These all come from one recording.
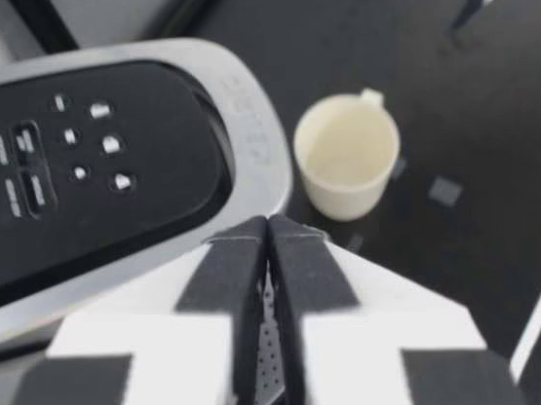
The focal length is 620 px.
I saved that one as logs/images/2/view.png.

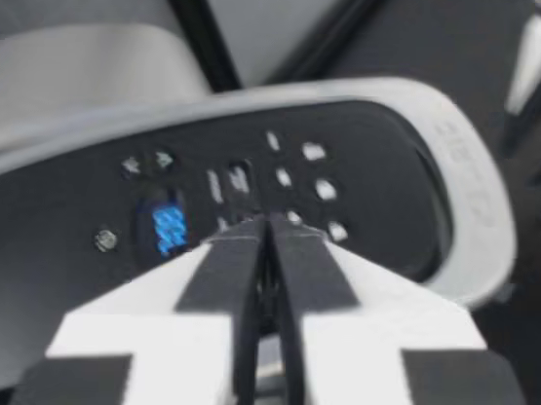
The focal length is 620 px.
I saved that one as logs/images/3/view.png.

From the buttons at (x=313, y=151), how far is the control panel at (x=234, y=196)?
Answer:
3 centimetres
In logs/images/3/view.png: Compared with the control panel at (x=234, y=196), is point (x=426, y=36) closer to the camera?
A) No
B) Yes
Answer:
A
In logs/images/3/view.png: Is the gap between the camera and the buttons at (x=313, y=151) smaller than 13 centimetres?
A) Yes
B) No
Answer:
B
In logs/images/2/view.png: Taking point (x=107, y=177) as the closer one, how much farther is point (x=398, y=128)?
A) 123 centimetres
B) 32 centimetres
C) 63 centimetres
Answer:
B
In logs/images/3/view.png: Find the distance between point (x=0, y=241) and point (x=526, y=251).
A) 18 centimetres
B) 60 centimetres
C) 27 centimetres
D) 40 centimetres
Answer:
D
